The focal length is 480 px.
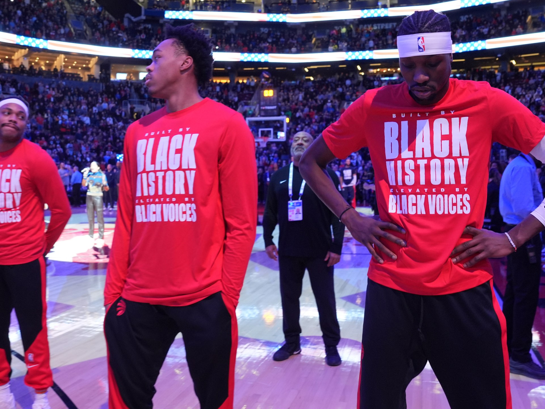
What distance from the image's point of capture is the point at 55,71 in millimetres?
28901

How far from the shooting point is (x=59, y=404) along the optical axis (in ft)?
10.2

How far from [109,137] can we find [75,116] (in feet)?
8.62

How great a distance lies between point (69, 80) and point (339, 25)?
20308mm

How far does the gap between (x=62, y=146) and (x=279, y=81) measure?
19.3 meters

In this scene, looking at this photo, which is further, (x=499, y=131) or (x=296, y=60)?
(x=296, y=60)

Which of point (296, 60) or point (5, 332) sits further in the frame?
point (296, 60)

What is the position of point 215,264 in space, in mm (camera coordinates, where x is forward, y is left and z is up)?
(1908, 227, -238)

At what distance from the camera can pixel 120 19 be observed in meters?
36.0

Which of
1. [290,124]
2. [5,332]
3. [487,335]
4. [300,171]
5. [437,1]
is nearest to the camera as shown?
[487,335]

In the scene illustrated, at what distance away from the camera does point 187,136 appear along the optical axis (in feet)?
6.32

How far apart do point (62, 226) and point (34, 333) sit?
72cm

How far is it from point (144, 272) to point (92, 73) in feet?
120

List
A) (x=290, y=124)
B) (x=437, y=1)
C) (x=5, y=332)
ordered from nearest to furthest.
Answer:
(x=5, y=332) → (x=290, y=124) → (x=437, y=1)

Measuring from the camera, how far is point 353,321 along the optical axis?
4876mm

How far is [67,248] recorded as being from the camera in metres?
9.10

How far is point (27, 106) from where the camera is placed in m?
3.27

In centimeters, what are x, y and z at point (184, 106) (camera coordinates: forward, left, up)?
(206, 38, 42)

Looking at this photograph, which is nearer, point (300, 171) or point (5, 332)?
point (300, 171)

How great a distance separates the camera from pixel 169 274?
1.86 m

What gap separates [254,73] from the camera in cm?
3767

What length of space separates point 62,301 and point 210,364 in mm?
4392

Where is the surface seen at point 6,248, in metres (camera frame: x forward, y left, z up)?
(3.00, 1.67, -0.28)
